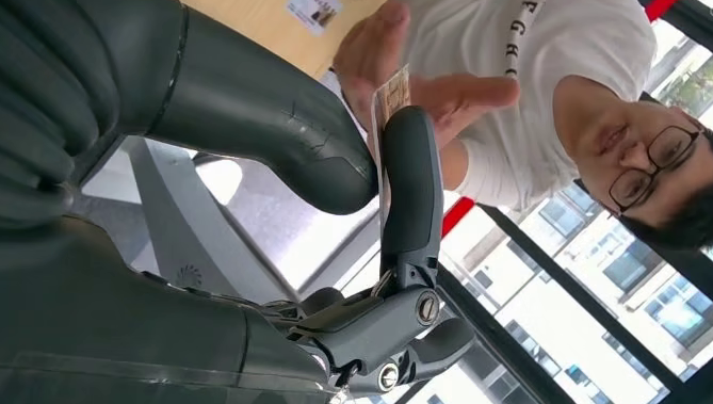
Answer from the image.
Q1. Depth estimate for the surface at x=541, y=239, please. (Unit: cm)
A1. The surface at x=541, y=239 sits about 346.7 centimeters away.

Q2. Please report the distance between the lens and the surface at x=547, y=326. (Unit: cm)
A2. It's roughly 326.5 centimeters from the lens.

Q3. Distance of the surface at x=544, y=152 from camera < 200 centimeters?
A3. yep

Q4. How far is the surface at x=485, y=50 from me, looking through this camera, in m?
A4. Around 0.847 meters.

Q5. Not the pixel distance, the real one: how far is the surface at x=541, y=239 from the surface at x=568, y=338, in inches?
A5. I get 29.9 inches.

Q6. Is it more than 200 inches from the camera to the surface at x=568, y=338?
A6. nope

